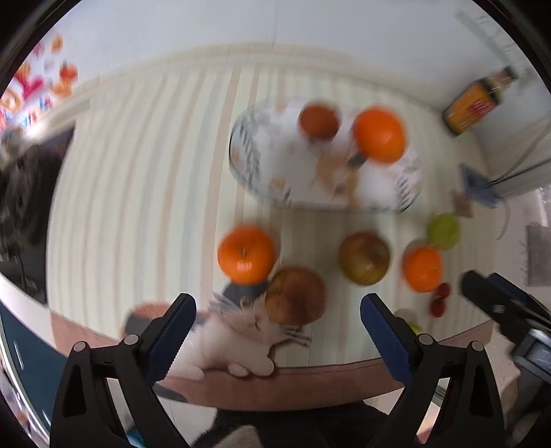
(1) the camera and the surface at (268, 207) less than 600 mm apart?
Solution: yes
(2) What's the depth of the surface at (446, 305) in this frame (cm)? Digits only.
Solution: 25.6
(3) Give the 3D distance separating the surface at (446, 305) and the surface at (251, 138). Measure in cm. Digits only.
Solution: 40.5
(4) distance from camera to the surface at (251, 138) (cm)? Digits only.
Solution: 25.9
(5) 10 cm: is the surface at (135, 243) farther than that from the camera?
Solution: yes
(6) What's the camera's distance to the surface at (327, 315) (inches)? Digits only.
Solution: 9.6
